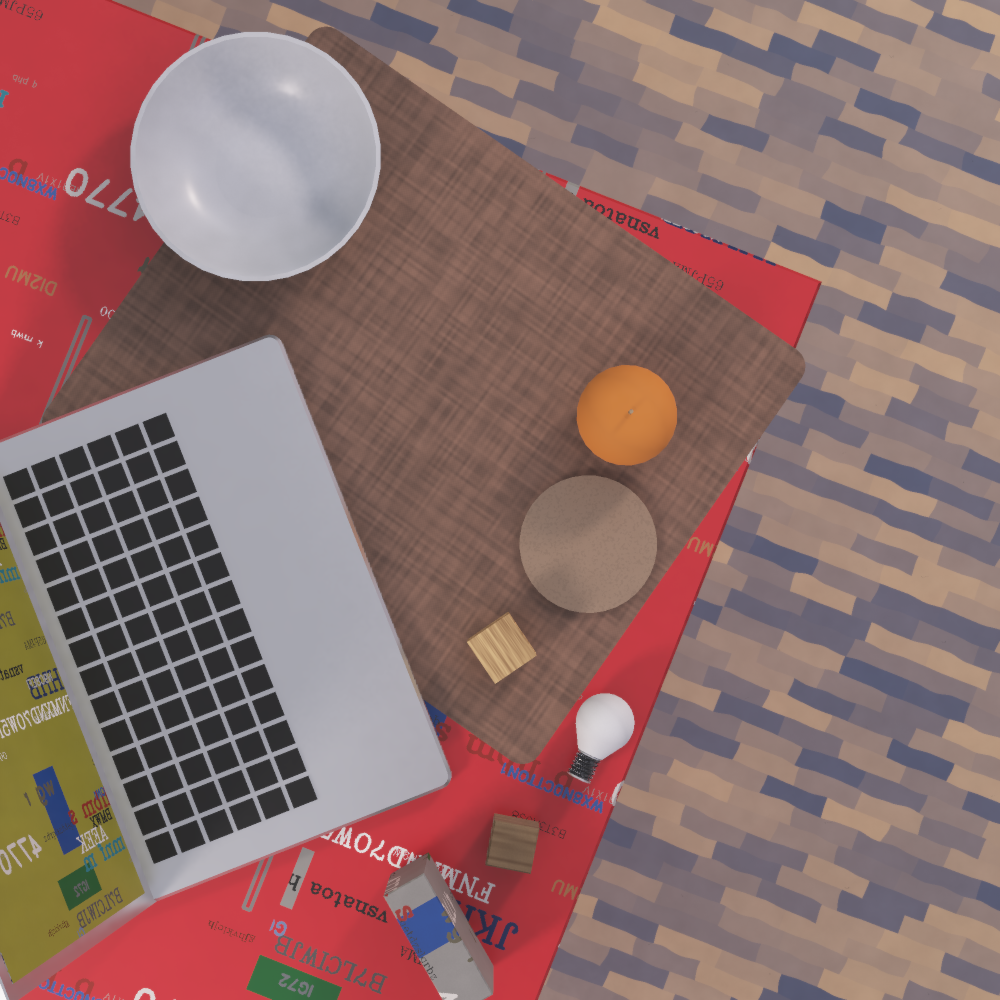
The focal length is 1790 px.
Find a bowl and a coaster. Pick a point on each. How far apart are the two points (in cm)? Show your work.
Bowl: pixel (255, 156), depth: about 114.6 cm
Coaster: pixel (588, 544), depth: about 114.2 cm
Gap across the image: about 32.7 cm
Depth gap = 114.6 - 114.2 = 0.4 cm
Total distance = sqrt(gap across the image^2 + depth gap^2) = sqrt(32.7^2 + 0.4^2) = 32.7 cm
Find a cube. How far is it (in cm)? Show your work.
Pixel: (512, 843)
Edge pixels: (507, 869), (517, 818)
Apparent size = sqrt((517 - 507)^2 + (869 - 818)^2) = 52 px
Real size: about 3.2 cm
Distance = focal length * real size / apparent size = 1790 * 3.2 / 52 = 110.2 cm
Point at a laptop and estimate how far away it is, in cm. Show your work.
Pixel: (184, 654)
Edge pixels: (44, 423), (221, 874)
Apparent size = sqrt((221 - 44)^2 + (874 - 423)^2) = 484 px
Real size: about 30.7 cm
Distance = focal length * real size / apparent size = 1790 * 30.7 / 484 = 113.5 cm
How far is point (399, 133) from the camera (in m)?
1.150
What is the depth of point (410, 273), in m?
1.149
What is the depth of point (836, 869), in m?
1.999
